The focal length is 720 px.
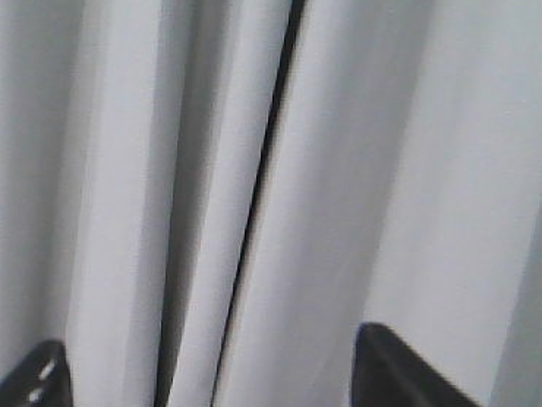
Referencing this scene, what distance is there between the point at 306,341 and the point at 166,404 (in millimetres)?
145

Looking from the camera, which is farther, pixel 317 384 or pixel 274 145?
pixel 317 384

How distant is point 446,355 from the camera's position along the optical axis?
0.66 m

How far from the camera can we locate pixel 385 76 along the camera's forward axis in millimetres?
631

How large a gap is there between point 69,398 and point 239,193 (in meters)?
0.51

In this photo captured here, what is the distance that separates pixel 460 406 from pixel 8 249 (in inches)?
24.22

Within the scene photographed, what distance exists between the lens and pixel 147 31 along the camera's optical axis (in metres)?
0.58

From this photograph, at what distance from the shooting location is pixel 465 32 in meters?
0.62

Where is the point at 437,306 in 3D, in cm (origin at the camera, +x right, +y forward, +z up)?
(14.6, 65.9, -9.1)

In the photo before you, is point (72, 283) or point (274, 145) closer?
point (274, 145)

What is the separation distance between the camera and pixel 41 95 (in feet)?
2.06

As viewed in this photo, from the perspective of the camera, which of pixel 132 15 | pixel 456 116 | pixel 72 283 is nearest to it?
pixel 132 15

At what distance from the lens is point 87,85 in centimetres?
63.1

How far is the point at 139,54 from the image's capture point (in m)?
0.58

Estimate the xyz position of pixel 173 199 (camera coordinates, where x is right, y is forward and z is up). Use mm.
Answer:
(-88, 644, 3)

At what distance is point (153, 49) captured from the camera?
1.896 feet

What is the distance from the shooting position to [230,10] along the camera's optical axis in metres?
0.61

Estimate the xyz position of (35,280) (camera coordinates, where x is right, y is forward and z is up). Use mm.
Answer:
(-224, 674, -74)

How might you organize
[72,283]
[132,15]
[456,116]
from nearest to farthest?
1. [132,15]
2. [456,116]
3. [72,283]

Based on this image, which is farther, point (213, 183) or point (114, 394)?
point (114, 394)

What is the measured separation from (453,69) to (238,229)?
227mm

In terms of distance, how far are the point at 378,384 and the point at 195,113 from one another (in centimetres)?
54.6

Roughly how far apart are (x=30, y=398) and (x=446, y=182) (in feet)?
1.91
